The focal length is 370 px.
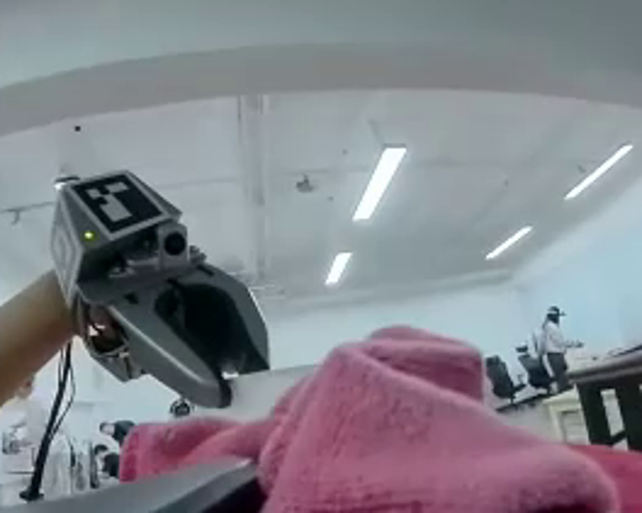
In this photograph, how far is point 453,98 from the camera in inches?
128.39

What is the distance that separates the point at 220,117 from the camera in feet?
9.40

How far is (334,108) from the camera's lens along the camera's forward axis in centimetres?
317.9

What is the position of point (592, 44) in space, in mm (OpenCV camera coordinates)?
(1304, -1024, 1403)

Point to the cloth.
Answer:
(387, 465)

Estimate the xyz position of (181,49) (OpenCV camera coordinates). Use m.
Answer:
(-0.436, -0.653, 1.028)

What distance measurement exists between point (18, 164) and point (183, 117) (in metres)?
1.45

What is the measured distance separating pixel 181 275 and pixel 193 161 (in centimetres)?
332.4

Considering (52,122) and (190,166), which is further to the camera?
(190,166)

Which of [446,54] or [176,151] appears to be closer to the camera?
[446,54]

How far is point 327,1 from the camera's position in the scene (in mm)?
1195

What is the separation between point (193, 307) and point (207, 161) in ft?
10.95

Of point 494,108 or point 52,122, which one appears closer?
point 52,122

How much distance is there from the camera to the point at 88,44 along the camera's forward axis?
1.00m

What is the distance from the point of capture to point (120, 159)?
2.94 m

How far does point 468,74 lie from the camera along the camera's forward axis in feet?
4.33

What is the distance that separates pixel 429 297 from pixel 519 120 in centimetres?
323.6

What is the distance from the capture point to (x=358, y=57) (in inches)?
46.46
